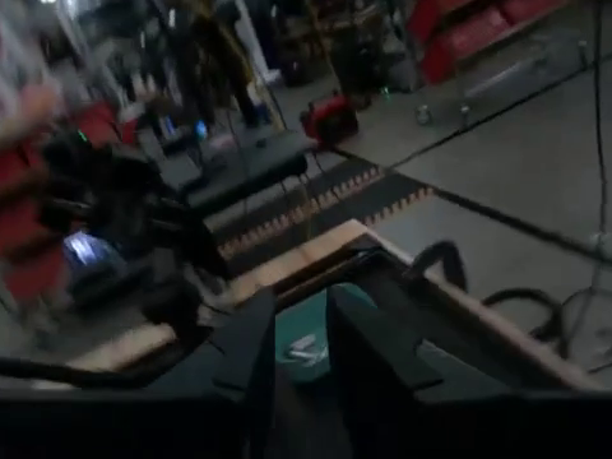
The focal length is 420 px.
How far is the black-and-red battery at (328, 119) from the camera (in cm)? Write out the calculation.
Physical size ≈ 42.3 cm
Edges: (320, 99), (338, 143)
Size in pixels = √((338 - 320)² + (143 - 99)²) = 48 px
Depth = focal length × physical size / size in pixels = 420 × 42.3 / 48 = 370.1 cm
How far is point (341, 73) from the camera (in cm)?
450.6
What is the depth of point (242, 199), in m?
1.01
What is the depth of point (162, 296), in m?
0.67
